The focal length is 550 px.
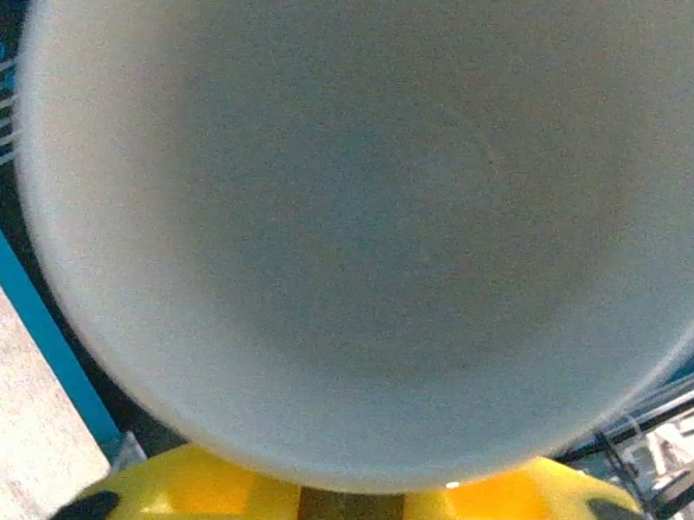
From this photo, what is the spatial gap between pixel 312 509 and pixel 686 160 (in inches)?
2.42

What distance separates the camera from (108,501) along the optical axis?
62mm

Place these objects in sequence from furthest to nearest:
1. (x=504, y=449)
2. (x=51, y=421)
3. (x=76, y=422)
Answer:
(x=76, y=422) → (x=51, y=421) → (x=504, y=449)

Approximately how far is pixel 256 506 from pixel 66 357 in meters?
0.674

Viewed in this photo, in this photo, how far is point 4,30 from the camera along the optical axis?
23.46 inches

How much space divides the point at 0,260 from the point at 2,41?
249 millimetres

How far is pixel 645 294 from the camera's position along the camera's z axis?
0.062 m

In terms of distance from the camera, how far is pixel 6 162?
24.52 inches

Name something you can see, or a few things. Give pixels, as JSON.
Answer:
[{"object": "mug", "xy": [385, 185]}]

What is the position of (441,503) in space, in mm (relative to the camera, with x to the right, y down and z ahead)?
(11, 28, 62)

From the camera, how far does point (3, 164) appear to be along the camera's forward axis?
0.623 meters

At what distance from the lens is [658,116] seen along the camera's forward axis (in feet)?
0.220

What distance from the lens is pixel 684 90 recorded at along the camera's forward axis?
0.062 metres

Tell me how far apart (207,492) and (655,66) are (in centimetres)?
7.7

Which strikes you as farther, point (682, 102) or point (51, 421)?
point (51, 421)

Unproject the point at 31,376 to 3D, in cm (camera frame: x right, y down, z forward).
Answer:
(-32.5, 12.0, 55.9)

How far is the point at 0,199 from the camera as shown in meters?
0.629
